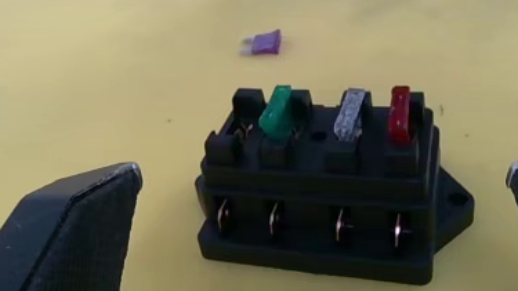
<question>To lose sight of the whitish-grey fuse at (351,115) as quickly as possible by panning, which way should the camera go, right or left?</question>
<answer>left</answer>
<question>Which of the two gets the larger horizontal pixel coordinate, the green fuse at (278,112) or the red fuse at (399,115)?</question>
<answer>the red fuse</answer>
